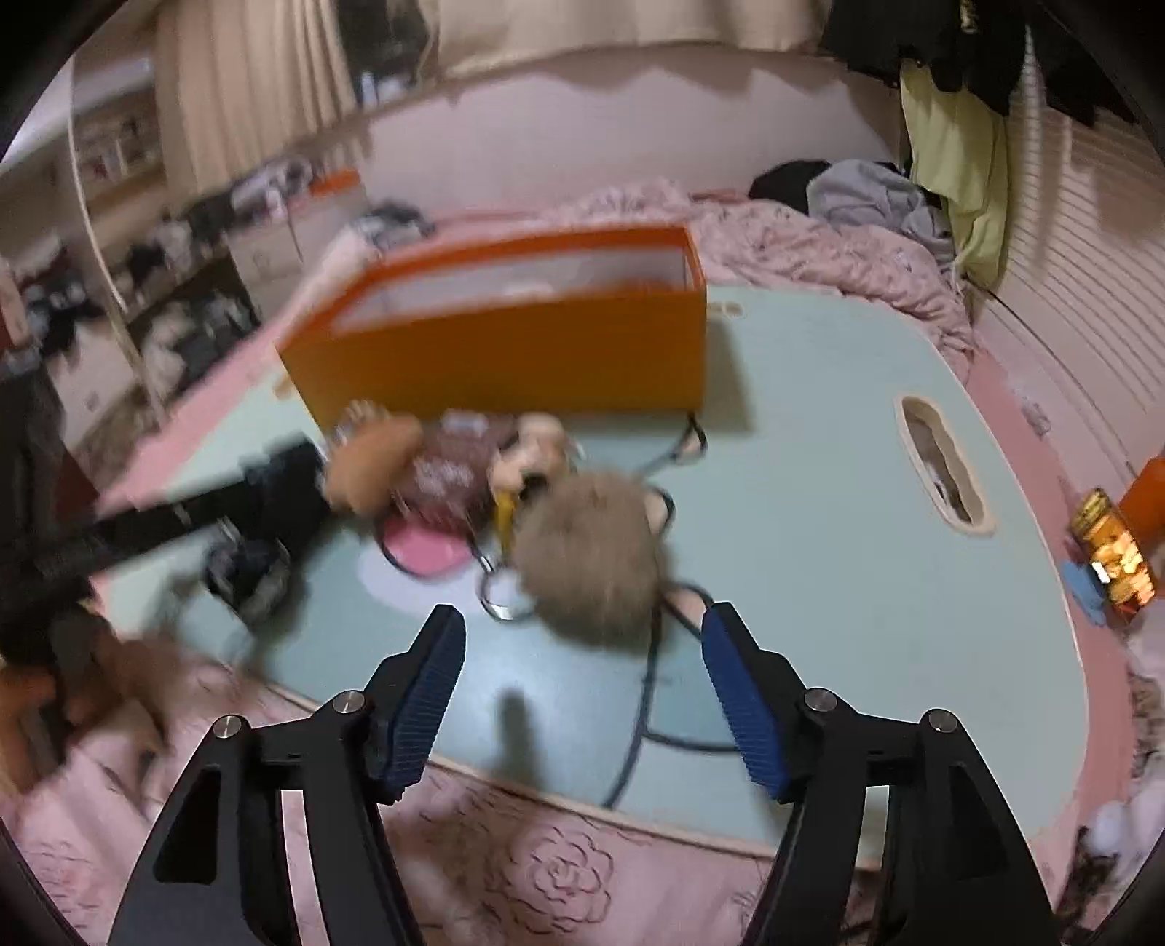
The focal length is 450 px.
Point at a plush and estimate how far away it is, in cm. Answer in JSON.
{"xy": [588, 553], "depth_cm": 13.1}
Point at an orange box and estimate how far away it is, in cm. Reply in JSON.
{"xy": [580, 320], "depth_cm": 17.3}
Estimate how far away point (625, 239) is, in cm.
25.1
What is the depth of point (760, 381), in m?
0.230
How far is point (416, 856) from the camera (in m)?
0.092
